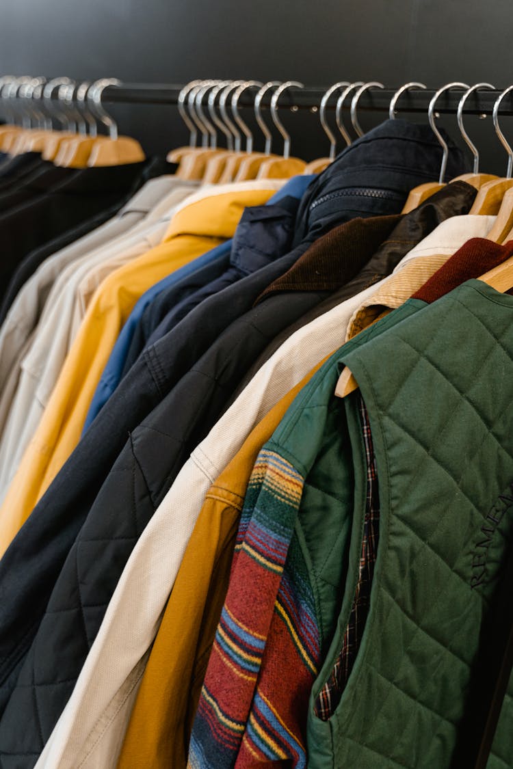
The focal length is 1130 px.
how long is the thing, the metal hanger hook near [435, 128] ~9.6 cm.
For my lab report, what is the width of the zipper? ~1.0 cm.
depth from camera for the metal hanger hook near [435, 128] ~111.6 cm.
